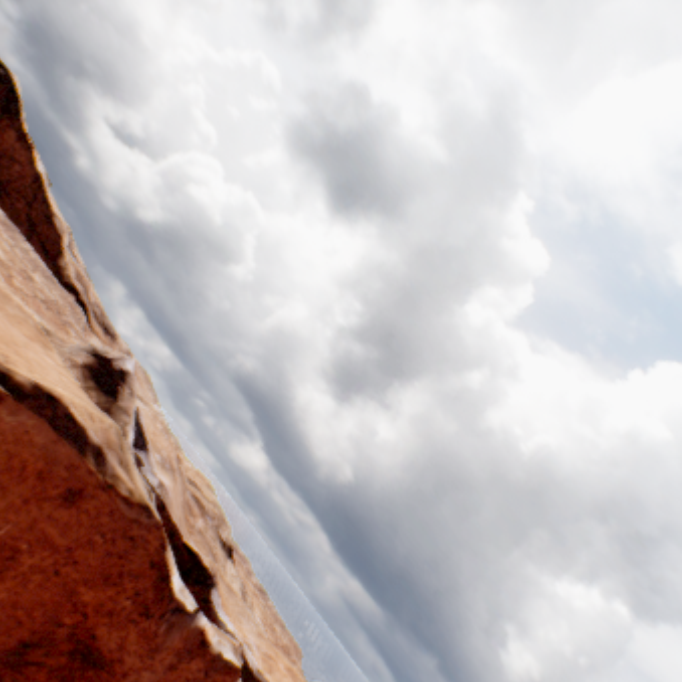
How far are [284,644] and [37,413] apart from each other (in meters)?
63.4

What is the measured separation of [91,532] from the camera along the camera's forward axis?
511 inches

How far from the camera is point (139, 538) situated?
45.7ft

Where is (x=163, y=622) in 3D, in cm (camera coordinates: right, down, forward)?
(-412, 668, 1599)

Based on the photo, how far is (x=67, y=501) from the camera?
12342 mm

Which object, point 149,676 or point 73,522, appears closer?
point 73,522

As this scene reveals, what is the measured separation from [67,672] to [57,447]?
259 inches

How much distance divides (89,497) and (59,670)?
17.0 ft

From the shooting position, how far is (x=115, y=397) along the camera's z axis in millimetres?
29424

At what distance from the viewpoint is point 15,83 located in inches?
2052

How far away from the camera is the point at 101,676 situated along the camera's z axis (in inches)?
623

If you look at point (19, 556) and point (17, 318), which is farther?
point (17, 318)

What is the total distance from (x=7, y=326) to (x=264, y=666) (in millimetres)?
29490

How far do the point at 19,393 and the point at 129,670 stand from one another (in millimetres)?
8674

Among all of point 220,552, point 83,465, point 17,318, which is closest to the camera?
point 83,465

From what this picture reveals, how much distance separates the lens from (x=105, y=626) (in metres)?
14.8

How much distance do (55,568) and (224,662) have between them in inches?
336

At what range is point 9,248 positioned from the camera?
3612cm

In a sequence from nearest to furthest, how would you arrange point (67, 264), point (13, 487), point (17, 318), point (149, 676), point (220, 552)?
point (13, 487)
point (17, 318)
point (149, 676)
point (220, 552)
point (67, 264)

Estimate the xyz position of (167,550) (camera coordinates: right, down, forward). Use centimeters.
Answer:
(-375, 462, 1485)

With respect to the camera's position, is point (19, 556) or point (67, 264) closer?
point (19, 556)

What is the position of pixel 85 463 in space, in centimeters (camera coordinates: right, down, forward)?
(-462, 224, 1244)

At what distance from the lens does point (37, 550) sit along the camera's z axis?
1237 cm
